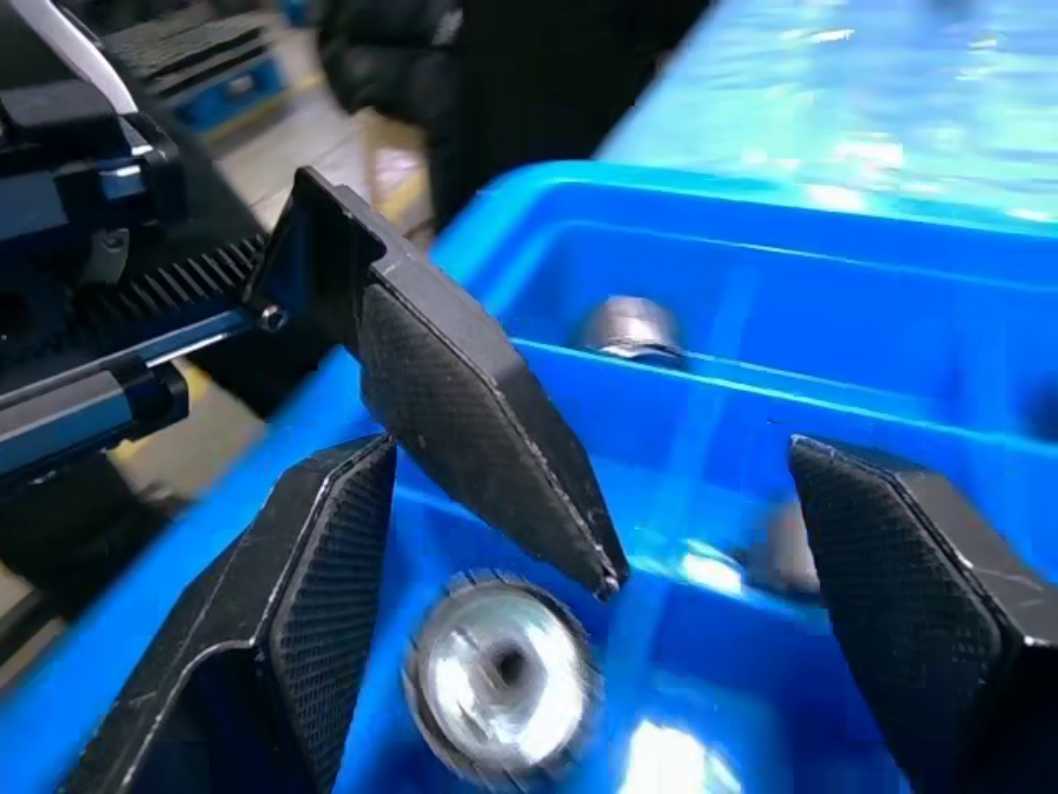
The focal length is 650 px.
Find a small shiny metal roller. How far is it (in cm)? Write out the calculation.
Location: (501, 677)
Edges: (415, 642), (587, 723)
Apparent span = √((587 - 415)² + (723 - 642)²) = 190 px
Actual span ≈ 3.2 cm
Depth = focal length × actual span / apparent span = 650 × 3.2 / 190 = 10.9 cm
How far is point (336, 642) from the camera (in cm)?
7.4
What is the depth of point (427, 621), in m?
0.116
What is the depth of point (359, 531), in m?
0.082
